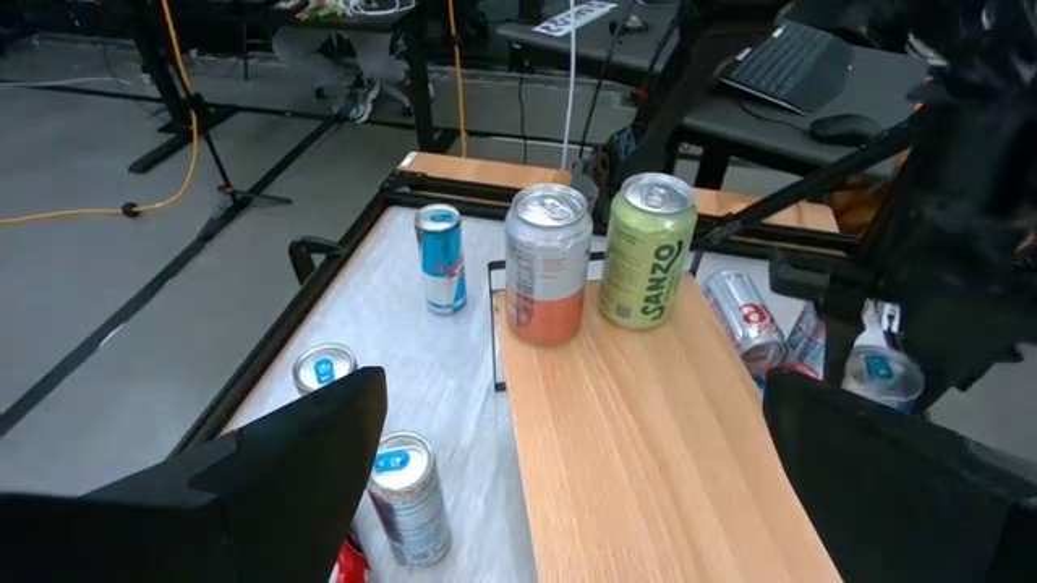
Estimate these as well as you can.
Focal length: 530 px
Q: If a point cloud filter discards everything beyond a cutoff distance, which of the tall silver-and-blue can @ column 438, row 219 or the green SANZO can @ column 653, row 216 could survive while the other is cut?
[1] the green SANZO can [2] the tall silver-and-blue can
A: 1
Q: If a scanner read the photo column by column starting from the left, which would it reach first: the tall silver-and-blue can @ column 438, row 219 or the green SANZO can @ column 653, row 216?
[1] the tall silver-and-blue can [2] the green SANZO can
A: 1
Q: Which way do you tap the green SANZO can @ column 653, row 216, left or right in this view, to close the gap between it and the tall silver-and-blue can @ column 438, row 219?
[1] right [2] left
A: 2
Q: To make the tall silver-and-blue can @ column 438, row 219 as far from the camera as the green SANZO can @ column 653, row 216, which way would the tall silver-and-blue can @ column 438, row 219 need to move, away from the camera or toward the camera?
[1] toward the camera [2] away from the camera
A: 1
